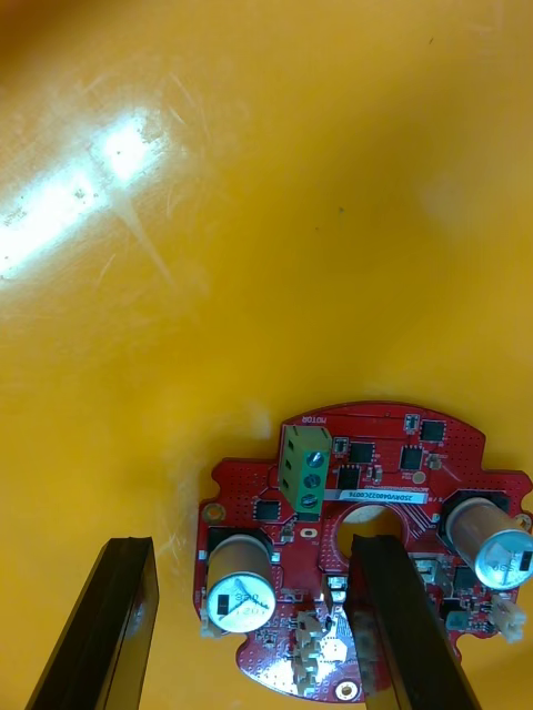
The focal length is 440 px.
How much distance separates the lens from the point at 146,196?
9.1 centimetres

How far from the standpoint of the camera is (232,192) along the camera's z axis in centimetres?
9.2

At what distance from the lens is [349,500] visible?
11.3 cm

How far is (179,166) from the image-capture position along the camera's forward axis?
3.52 inches

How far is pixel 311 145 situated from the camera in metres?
0.090

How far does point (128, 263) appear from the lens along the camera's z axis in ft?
0.313

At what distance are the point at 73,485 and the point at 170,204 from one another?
0.076m

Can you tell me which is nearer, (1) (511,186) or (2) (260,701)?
(1) (511,186)

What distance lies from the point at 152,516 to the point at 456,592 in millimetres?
87

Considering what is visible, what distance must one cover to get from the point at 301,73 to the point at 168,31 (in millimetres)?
26

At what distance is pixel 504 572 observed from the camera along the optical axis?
3.98 inches

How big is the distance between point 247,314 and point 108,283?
0.104 ft

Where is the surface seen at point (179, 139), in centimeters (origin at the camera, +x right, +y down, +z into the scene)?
(-1.5, -4.1, 8.8)

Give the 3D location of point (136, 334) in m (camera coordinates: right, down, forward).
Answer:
(-0.028, -0.002, 0.101)

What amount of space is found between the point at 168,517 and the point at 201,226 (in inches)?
3.07

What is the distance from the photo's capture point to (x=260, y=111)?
0.285 feet

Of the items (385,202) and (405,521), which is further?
(405,521)

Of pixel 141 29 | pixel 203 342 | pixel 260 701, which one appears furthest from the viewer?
pixel 260 701

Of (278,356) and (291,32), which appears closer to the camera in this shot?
(291,32)

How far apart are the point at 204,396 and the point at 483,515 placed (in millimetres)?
75

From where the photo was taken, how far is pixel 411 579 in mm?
86

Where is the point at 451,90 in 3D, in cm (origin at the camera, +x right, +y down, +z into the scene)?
(4.0, -5.1, 8.7)

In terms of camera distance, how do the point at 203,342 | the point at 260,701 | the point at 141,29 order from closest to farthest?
the point at 141,29
the point at 203,342
the point at 260,701
